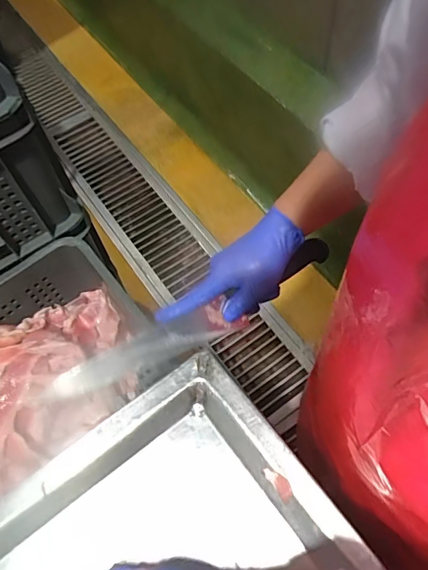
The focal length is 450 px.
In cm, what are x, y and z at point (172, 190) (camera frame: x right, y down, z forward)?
(-16.4, -37.2, 177.3)

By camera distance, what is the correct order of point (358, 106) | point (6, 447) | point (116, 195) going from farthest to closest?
1. point (116, 195)
2. point (6, 447)
3. point (358, 106)

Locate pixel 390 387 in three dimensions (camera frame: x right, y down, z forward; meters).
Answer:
(0.124, 0.072, 0.319)

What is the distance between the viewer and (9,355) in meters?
0.774

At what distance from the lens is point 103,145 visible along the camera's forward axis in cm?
183.1

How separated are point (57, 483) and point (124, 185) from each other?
1.434 m

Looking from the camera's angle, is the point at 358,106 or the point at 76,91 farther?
the point at 76,91

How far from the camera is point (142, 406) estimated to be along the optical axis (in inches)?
20.65

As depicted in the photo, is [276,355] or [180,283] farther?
[180,283]

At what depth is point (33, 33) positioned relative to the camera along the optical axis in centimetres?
206.6

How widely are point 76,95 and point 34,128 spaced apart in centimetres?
152.0

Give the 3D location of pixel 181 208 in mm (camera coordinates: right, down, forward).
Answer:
(-124, -294, 1737)

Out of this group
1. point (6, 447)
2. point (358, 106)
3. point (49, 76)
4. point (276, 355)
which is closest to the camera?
point (358, 106)

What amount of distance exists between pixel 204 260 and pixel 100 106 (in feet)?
2.960

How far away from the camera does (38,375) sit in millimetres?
748

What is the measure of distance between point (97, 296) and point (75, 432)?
262 millimetres

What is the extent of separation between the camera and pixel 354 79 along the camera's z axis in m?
1.249

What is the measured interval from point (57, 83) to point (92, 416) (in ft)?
5.464

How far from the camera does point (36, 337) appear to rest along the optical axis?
0.790m

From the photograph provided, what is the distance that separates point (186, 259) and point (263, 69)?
0.672m

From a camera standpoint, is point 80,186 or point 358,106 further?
point 80,186

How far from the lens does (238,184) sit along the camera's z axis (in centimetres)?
171.2

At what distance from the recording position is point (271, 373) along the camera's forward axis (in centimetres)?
143.6
